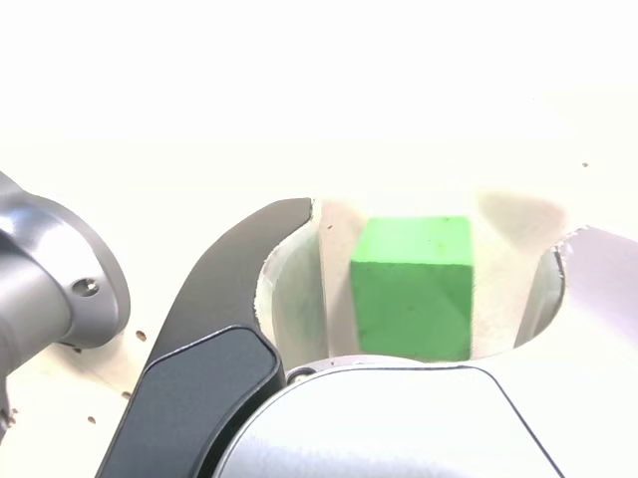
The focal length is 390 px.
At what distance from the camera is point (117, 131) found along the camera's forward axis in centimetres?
19.1

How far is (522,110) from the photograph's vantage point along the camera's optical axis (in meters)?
0.134

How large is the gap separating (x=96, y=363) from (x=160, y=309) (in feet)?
0.318

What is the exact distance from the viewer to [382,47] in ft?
0.458

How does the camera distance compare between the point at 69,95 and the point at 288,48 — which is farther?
the point at 69,95

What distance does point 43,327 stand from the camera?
21.3cm

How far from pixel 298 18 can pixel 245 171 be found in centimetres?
6.7

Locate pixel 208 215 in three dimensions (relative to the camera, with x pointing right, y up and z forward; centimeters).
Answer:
(-5.4, 1.2, 19.5)

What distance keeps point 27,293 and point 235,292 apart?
0.609 feet

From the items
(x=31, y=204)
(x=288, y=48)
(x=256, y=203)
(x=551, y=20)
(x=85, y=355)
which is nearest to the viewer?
(x=551, y=20)

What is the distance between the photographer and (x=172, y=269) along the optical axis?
218 millimetres

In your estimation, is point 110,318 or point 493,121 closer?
point 493,121

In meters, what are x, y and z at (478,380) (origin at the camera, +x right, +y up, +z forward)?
(0.024, -0.021, 0.058)

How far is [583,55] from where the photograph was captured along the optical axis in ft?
0.401

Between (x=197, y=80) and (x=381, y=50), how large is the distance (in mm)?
79

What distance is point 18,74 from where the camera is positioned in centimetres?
19.5

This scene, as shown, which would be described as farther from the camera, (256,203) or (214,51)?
(256,203)

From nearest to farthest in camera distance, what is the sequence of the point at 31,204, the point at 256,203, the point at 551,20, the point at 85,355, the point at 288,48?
the point at 551,20 → the point at 288,48 → the point at 256,203 → the point at 31,204 → the point at 85,355

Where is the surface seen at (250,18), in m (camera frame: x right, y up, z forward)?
(-0.025, 0.086, 0.150)

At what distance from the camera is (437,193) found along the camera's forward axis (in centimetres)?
15.5

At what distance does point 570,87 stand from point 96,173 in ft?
0.712

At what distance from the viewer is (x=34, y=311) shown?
0.207 m

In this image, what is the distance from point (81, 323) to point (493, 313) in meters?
0.230
